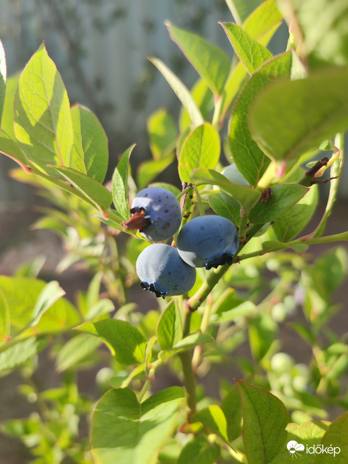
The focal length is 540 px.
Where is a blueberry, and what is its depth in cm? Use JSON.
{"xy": [208, 241], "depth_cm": 12.7}
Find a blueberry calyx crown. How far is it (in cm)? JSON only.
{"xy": [137, 220], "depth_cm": 13.0}
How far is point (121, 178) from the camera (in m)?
0.144
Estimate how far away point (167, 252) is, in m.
0.139
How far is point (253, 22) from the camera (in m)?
0.174
